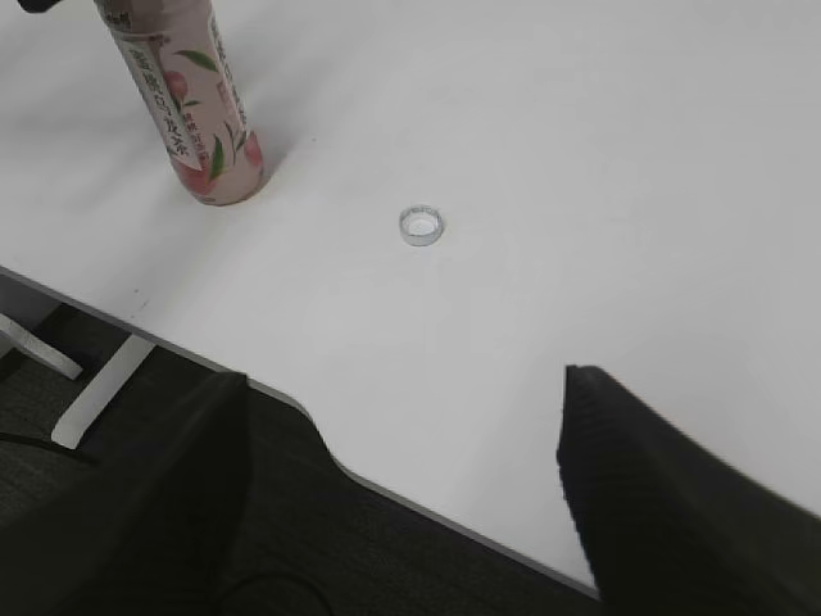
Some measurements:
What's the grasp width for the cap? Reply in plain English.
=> Around 32 millimetres, I'd say.
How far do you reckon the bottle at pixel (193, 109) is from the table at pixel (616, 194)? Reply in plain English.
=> I get 289 millimetres.
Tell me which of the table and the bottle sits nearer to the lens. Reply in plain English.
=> The bottle, by the look of it.
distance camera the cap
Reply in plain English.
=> Depth: 442 millimetres.
